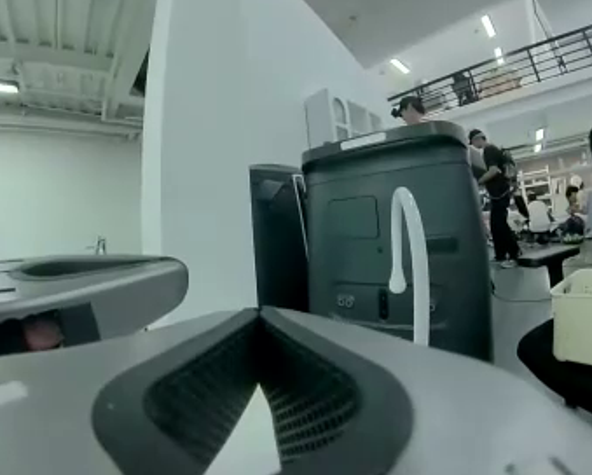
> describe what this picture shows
A wrist-camera view of a large indoor workspace, with the gripper in the foreground, a dark grey boxy unit by a white wall, and people working under a railed upper level.
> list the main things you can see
A dark grey bin-like unit with a white curved piece in front, a white wall or pillar, a cream bin, people, a railing and ceiling lights.
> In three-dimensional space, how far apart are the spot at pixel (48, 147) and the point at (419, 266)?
~4.53 m
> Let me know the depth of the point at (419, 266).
It's roughly 0.26 m from the lens.
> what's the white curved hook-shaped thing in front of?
It's in front of the big dark grey boxy unit.
